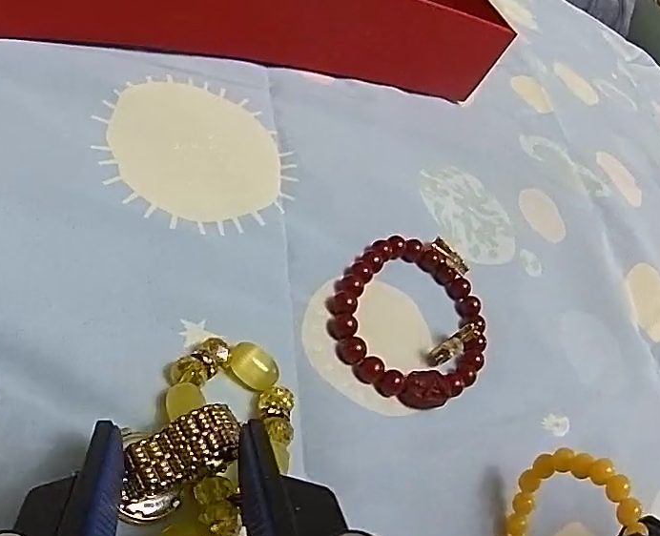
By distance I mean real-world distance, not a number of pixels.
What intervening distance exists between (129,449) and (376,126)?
0.568 feet

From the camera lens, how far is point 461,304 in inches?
8.33

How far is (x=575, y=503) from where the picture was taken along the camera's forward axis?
191mm

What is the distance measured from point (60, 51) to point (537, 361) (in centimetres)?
21.3

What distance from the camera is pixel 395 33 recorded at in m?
0.241

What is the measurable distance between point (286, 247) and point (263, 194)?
0.82 inches

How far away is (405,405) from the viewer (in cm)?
17.5

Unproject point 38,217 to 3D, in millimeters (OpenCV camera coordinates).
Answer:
(-80, -14, 147)

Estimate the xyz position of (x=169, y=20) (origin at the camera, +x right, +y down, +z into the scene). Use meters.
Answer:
(-0.055, -0.093, 0.199)

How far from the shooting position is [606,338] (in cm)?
25.2

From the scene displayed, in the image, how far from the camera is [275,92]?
227 mm

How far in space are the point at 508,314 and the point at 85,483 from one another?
0.176 metres

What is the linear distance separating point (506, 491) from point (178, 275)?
126 mm

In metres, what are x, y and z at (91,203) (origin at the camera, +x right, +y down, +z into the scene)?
(-0.068, -0.019, 0.158)

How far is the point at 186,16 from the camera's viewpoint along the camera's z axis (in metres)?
0.200

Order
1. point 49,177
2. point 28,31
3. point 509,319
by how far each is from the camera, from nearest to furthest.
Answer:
1. point 49,177
2. point 28,31
3. point 509,319

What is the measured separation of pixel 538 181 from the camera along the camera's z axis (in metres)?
0.296

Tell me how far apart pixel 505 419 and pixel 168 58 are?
0.590 ft

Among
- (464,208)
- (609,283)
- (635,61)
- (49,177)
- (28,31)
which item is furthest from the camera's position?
(635,61)

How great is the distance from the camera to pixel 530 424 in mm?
199

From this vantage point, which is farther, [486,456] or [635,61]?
[635,61]

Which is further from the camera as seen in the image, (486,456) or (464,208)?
(464,208)

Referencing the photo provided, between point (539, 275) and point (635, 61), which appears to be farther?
point (635, 61)
